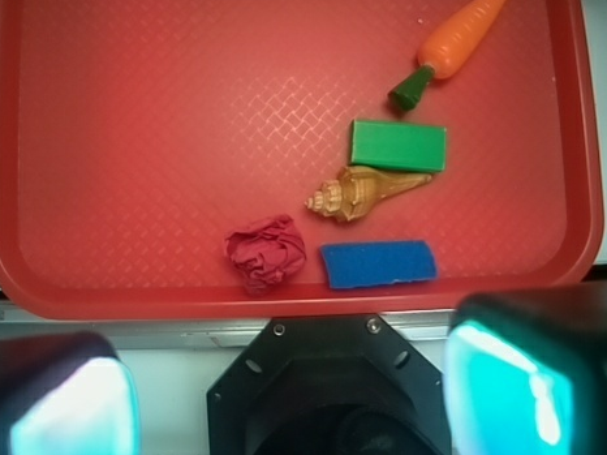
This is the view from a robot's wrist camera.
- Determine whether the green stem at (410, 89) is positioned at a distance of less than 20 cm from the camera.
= nope
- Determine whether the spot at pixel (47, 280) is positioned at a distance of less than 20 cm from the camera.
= nope
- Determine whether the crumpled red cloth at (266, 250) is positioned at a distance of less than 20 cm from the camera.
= nope
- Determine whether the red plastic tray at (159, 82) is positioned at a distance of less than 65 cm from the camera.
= yep
